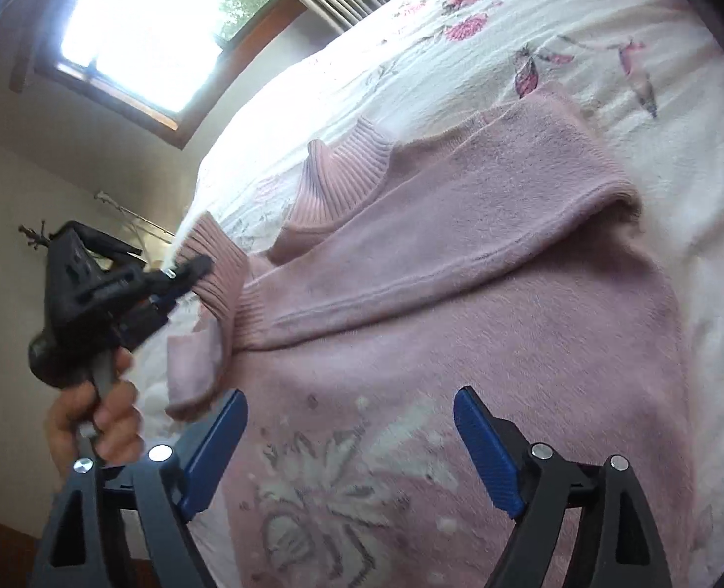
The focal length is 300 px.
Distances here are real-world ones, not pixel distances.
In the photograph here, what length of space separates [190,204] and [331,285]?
251.1 cm

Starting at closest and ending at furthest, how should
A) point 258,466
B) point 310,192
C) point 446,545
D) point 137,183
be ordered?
point 446,545
point 258,466
point 310,192
point 137,183

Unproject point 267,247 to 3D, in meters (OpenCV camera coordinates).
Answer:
(-0.134, -0.066, 0.411)

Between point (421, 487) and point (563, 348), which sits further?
point (421, 487)

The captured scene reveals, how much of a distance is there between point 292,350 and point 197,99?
83.29 inches

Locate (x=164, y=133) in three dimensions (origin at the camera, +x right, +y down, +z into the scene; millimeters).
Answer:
(-1422, -1204, 1638)

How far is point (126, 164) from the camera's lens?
1.711 metres

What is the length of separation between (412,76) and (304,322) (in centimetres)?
36.5

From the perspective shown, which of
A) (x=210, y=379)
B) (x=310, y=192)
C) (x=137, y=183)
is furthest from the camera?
(x=137, y=183)

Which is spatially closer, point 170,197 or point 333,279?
point 333,279

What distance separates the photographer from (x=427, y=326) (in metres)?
0.217

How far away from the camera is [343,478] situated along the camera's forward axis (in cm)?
20.9

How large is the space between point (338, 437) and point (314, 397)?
4.7cm

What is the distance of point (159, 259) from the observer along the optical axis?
2.298 m

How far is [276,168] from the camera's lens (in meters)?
0.490

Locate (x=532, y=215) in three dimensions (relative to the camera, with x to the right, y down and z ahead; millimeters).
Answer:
(120, -56, 184)

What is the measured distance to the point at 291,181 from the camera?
1.465ft

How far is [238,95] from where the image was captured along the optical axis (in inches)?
60.82

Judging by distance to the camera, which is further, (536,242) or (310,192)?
(310,192)

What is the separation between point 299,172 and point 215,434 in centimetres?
44.0

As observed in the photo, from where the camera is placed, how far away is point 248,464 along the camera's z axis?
275mm

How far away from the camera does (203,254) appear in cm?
23.4

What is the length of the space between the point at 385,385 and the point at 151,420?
1.721ft
